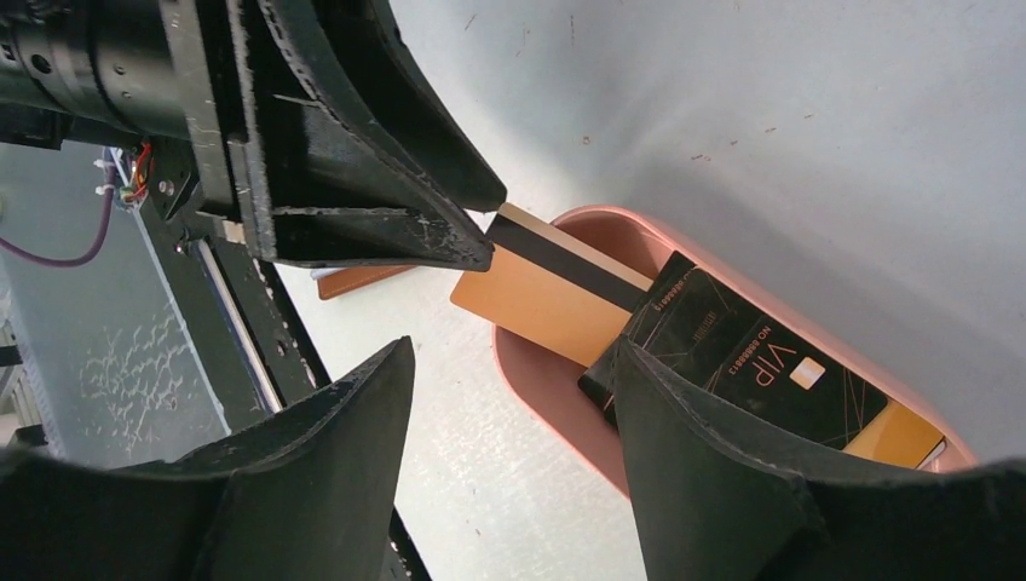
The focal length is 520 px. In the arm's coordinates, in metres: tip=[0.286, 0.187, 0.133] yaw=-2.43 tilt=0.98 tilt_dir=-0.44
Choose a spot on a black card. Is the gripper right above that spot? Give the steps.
Black card: pixel (726, 351)
Going straight down, the gripper lands at: (636, 320)
Offset right in the image ~ 0.041 m
Offset up in the image ~ -0.011 m
Image right, in the arm's axes = (cos(yaw), sin(yaw)) = (cos(-2.43), sin(-2.43)) = (-0.757, -0.653)
Image up, in the arm's axes = (-sin(yaw), cos(yaw)) = (0.653, -0.757)
Move = offset right * image right + offset up * image up = 0.041 * (-0.757, -0.653) + (-0.011) * (0.653, -0.757) = (-0.038, -0.018) m
Target = tip + move = (0.286, 0.187) + (-0.038, -0.018) = (0.248, 0.169) m
Distance to move = sqrt((-0.038)**2 + (-0.018)**2) = 0.042 m
Lined up (within 0.02 m)? 0.042 >= 0.02, so no
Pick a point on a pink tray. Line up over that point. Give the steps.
Pink tray: pixel (545, 406)
Going straight down, the gripper lands at: (636, 320)
Offset right in the image ~ -0.036 m
Offset up in the image ~ -0.040 m
Image right, in the arm's axes = (cos(yaw), sin(yaw)) = (cos(-2.43), sin(-2.43)) = (-0.757, -0.653)
Image up, in the arm's axes = (-sin(yaw), cos(yaw)) = (0.653, -0.757)
Move = offset right * image right + offset up * image up = -0.036 * (-0.757, -0.653) + (-0.040) * (0.653, -0.757) = (0.001, 0.054) m
Target = tip + move = (0.286, 0.187) + (0.001, 0.054) = (0.287, 0.241) m
Distance to move = sqrt(0.001**2 + 0.054**2) = 0.054 m
Lined up to begin with (within 0.02 m)? 0.054 >= 0.02, so no
